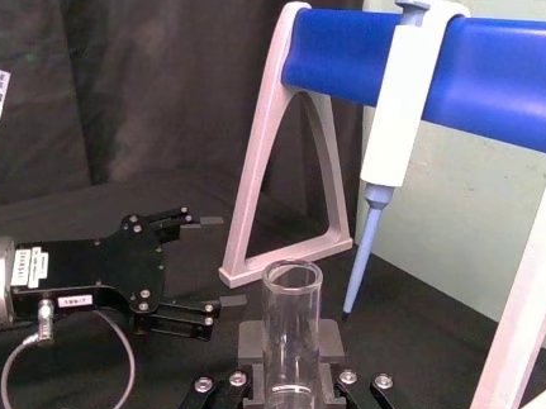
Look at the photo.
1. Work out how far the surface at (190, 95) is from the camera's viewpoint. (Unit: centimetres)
It's about 76.6 centimetres away.
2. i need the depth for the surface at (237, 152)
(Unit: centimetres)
About 83.2 centimetres.
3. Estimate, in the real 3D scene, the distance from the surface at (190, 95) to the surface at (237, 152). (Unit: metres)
0.126 metres
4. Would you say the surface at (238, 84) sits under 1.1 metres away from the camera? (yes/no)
yes
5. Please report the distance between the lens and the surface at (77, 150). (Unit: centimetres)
Approximately 71.4 centimetres.
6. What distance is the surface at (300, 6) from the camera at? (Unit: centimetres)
The camera is 44.0 centimetres from the surface at (300, 6).
